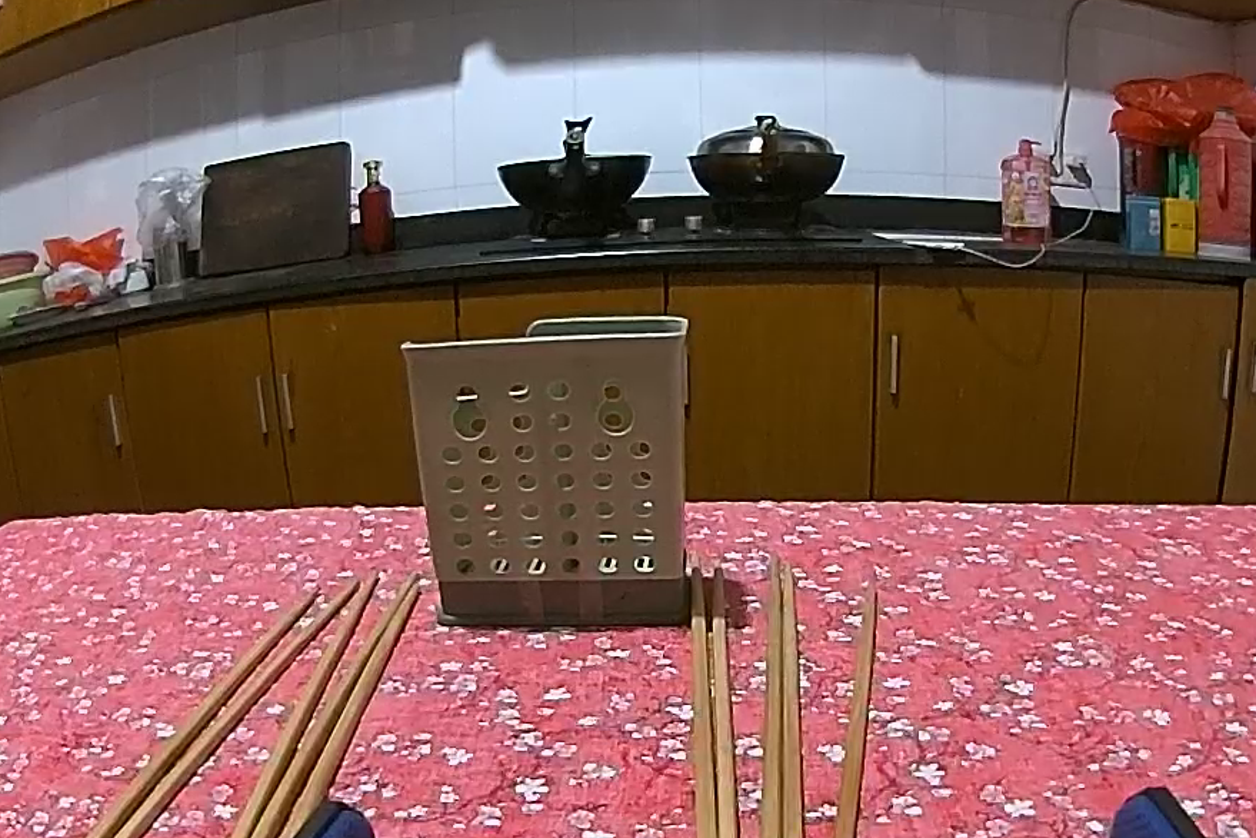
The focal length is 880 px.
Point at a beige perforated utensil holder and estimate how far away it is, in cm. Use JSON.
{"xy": [545, 438], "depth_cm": 40.1}
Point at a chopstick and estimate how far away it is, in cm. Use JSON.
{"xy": [163, 760], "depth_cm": 30.0}
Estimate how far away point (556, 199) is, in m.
1.619
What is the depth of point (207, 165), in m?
1.816
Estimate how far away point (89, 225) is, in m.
1.813
